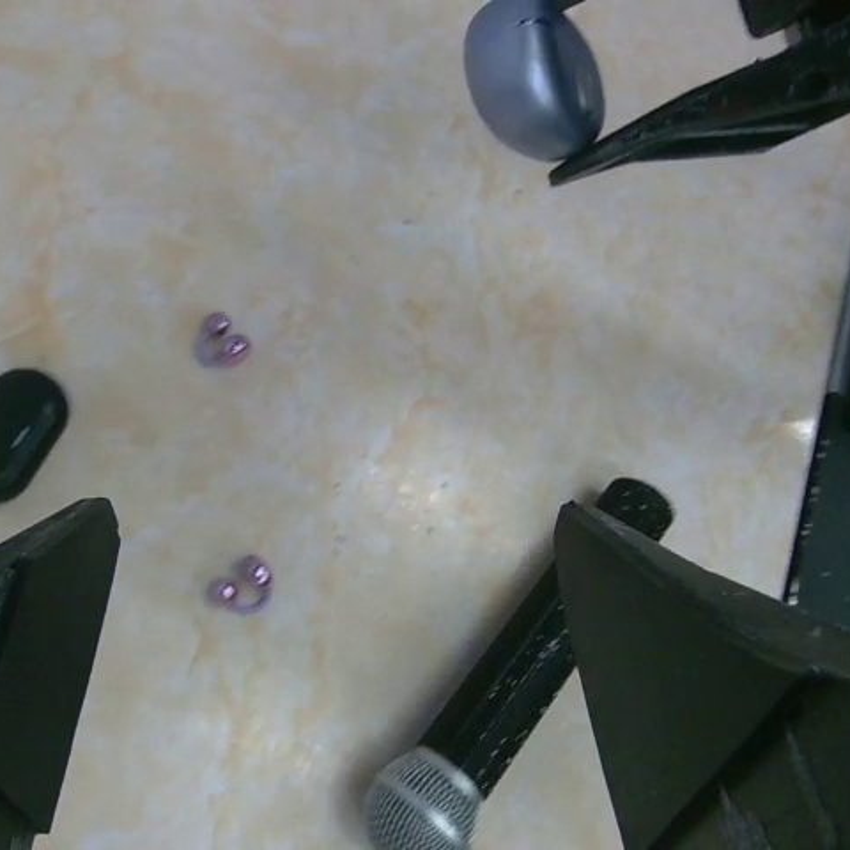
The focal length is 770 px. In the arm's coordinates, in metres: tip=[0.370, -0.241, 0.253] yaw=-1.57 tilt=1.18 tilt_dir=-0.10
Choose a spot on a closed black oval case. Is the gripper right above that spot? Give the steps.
Closed black oval case: pixel (7, 436)
Where the gripper would land: (212, 608)
Error right in the picture ≈ -0.098 m
Error up in the picture ≈ 0.071 m
Picture right, in the arm's axes = (cos(yaw), sin(yaw)) = (cos(-1.57), sin(-1.57)) = (0.001, -1.000)
Picture up, in the arm's axes = (-sin(yaw), cos(yaw)) = (1.000, 0.001)
Move = error right × picture right + error up × picture up = -0.098 × (0.001, -1.000) + 0.071 × (1.000, 0.001) = (0.071, 0.098) m
Goal = tip + move = (0.370, -0.241) + (0.071, 0.098) = (0.441, -0.143) m
Distance to move = √(0.071² + 0.098²) = 0.121 m
Lined up (within 0.02 m)? 0.121 ≥ 0.02, so no
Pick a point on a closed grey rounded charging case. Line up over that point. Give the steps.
Closed grey rounded charging case: pixel (532, 75)
Where the gripper would land: (212, 608)
Error right in the picture ≈ 0.064 m
Error up in the picture ≈ 0.135 m
Picture right, in the arm's axes = (cos(yaw), sin(yaw)) = (cos(-1.57), sin(-1.57)) = (0.001, -1.000)
Picture up, in the arm's axes = (-sin(yaw), cos(yaw)) = (1.000, 0.001)
Move = error right × picture right + error up × picture up = 0.064 × (0.001, -1.000) + 0.135 × (1.000, 0.001) = (0.135, -0.064) m
Goal = tip + move = (0.370, -0.241) + (0.135, -0.064) = (0.505, -0.305) m
Distance to move = √(0.135² + (-0.064)²) = 0.149 m
Lined up before moving (within 0.02 m)? 0.149 ≥ 0.02, so no
